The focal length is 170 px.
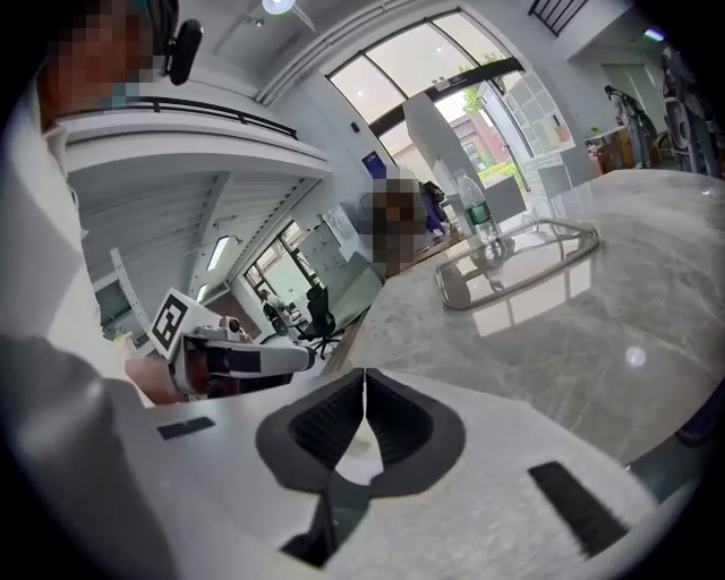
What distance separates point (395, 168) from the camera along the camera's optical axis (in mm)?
2675

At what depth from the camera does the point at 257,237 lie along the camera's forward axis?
4094 millimetres

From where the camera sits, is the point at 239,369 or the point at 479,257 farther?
the point at 479,257

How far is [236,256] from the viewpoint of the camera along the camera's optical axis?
4332mm

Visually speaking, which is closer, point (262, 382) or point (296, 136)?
point (262, 382)

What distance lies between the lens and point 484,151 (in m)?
2.605

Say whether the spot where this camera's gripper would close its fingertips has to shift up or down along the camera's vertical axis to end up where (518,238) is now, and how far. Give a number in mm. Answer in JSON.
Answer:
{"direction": "up", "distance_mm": 175}

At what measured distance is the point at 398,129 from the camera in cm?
260.1

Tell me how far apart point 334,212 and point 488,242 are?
2.904 meters

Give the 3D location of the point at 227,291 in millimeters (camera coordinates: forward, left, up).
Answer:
(5206, 4962, -274)

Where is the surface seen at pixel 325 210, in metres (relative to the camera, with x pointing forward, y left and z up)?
(3.332, 0.809, 1.530)

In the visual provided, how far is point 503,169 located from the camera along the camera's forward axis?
2617 millimetres

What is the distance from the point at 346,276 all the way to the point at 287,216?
85.33 inches

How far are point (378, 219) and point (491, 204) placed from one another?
5.928 ft

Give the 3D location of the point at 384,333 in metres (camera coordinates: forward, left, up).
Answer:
(0.383, -0.045, -0.114)

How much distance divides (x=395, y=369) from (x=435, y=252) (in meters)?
2.416

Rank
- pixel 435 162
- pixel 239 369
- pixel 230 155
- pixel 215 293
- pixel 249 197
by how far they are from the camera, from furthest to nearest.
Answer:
pixel 215 293
pixel 249 197
pixel 435 162
pixel 230 155
pixel 239 369

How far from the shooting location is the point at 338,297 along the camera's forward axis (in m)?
3.397

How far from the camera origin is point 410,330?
33.8 cm

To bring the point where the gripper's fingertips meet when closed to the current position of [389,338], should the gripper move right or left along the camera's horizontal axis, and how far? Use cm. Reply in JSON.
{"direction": "right", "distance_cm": 5.9}

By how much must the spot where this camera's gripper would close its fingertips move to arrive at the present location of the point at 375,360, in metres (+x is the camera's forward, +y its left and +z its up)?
(0.210, -0.028, -0.097)

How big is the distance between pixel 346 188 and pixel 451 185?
81.75 inches

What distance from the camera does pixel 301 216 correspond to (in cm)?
354.8

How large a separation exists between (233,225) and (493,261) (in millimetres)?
4062

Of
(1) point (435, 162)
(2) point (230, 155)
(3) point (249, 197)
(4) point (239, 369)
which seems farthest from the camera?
(3) point (249, 197)

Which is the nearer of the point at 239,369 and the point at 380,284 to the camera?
the point at 239,369

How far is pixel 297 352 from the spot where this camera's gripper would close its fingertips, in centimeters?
7.6
